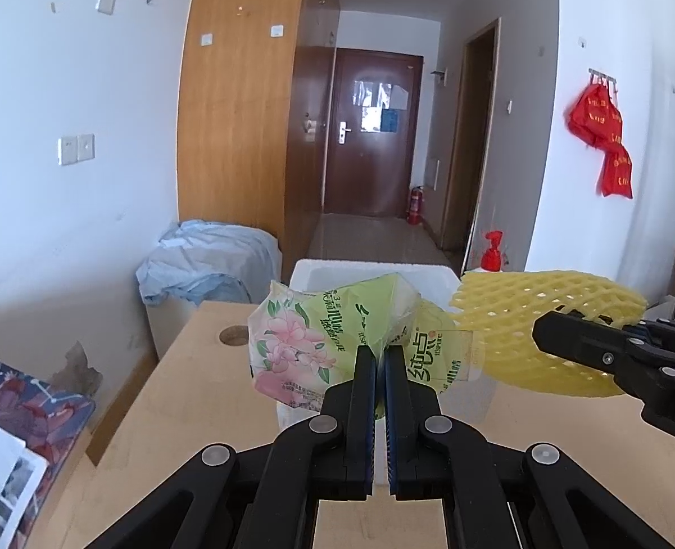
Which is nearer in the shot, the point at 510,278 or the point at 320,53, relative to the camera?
the point at 510,278

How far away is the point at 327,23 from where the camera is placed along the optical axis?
2.258m

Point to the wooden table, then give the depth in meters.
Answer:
[195, 408], 0.376 meters

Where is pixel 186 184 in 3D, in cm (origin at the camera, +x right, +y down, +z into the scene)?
(-79.2, -45.7, 163.8)

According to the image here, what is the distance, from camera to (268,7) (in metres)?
1.273

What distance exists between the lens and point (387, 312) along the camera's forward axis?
118 millimetres

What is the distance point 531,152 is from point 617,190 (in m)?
0.537

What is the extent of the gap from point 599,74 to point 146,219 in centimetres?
235.4

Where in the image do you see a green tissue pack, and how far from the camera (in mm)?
[331, 341], 125 mm

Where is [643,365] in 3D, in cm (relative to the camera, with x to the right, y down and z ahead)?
(10.8, 3.4, 8.4)

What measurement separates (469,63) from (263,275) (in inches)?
98.22

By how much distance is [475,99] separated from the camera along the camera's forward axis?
8.319 ft

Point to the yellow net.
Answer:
(538, 318)

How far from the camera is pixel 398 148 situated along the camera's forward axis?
12.789ft

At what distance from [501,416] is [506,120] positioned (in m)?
2.043

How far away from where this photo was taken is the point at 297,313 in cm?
13.6

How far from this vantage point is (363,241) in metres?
3.308

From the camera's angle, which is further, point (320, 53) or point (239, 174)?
point (320, 53)

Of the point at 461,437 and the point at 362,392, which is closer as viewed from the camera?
the point at 461,437

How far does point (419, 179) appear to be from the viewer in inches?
159.05
